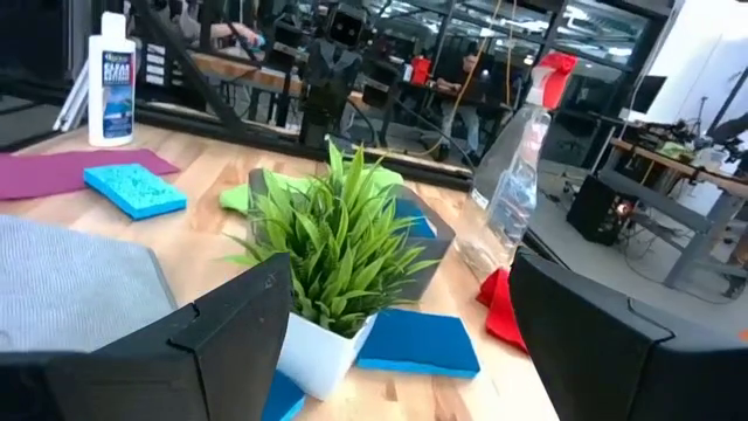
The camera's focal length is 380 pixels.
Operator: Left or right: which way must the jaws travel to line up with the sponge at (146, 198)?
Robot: left
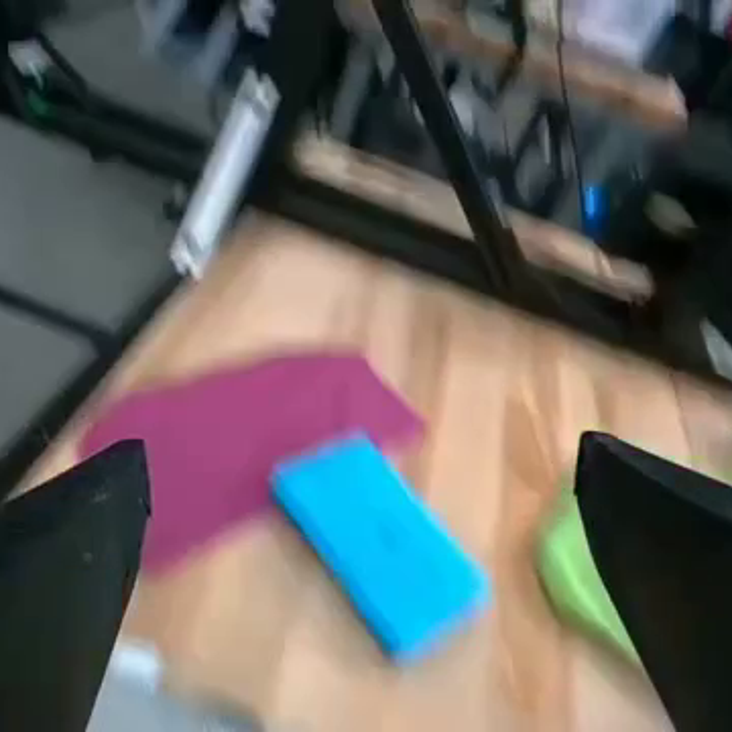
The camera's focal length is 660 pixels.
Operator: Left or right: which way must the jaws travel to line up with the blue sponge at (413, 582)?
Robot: right
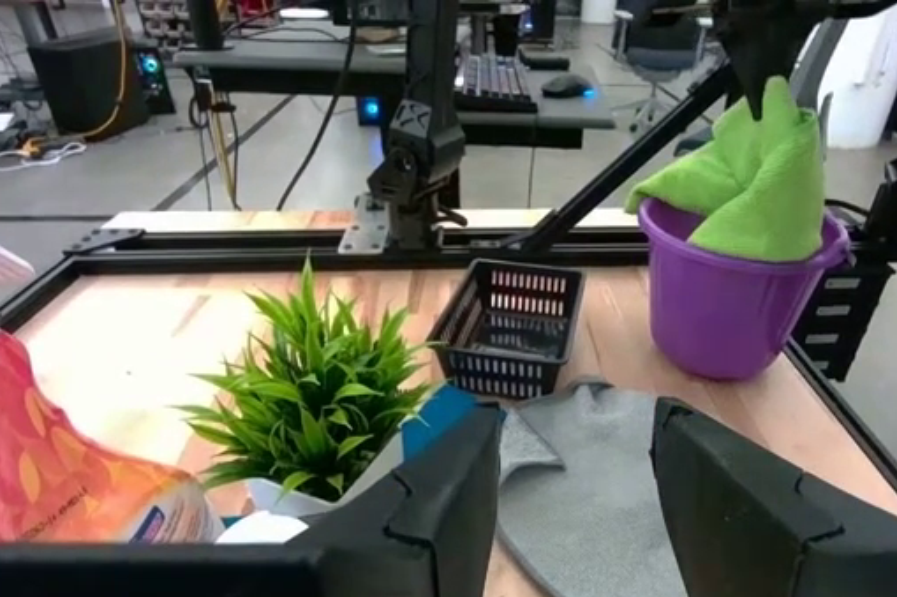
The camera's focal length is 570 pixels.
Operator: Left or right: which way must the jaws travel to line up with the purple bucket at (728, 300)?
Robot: right
